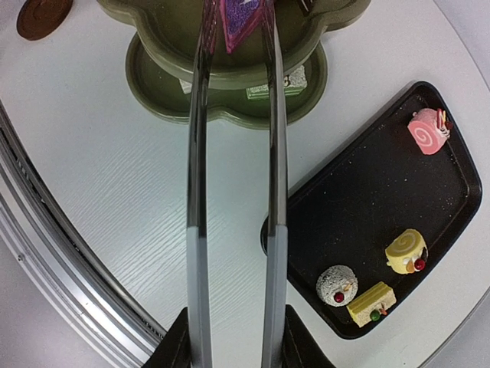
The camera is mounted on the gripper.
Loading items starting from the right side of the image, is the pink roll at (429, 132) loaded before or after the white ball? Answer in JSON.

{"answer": "before"}

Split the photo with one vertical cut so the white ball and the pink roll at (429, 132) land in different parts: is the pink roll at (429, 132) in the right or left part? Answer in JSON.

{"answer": "right"}

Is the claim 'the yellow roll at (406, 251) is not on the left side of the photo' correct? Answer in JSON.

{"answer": "yes"}

